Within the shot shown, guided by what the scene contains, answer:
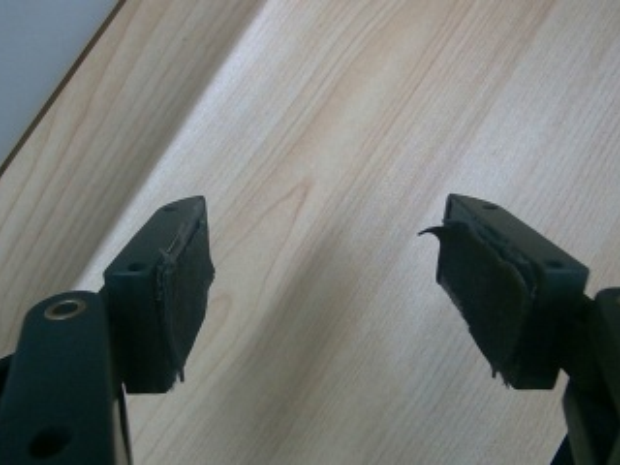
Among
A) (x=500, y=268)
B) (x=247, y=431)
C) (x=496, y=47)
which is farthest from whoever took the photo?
(x=496, y=47)

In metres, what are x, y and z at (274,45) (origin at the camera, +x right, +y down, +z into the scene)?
(-0.014, -0.071, 0.159)

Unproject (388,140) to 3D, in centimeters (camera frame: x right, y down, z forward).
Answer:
(2.9, -3.4, 15.8)

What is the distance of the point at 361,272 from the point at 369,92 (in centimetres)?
6.8

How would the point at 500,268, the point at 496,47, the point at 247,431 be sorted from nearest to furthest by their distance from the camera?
the point at 500,268 < the point at 247,431 < the point at 496,47

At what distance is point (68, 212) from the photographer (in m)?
0.147

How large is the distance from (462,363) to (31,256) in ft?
0.517

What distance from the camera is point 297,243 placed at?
15.2 centimetres

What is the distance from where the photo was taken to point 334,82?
159 mm

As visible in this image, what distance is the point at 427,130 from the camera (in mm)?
159

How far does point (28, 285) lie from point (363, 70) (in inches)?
5.69

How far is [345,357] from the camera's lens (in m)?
0.149

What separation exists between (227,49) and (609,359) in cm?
14.9

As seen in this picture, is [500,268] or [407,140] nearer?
[500,268]

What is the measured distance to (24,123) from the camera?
0.149 m

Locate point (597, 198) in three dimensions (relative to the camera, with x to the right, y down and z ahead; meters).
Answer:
(0.108, -0.013, 0.161)

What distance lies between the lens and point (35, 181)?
0.484 ft

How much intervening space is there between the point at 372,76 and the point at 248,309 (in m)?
0.098

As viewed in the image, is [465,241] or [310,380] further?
[310,380]

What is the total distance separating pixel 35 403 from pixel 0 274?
11.8cm

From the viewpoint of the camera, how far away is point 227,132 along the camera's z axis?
0.506ft

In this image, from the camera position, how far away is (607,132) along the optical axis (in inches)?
6.44
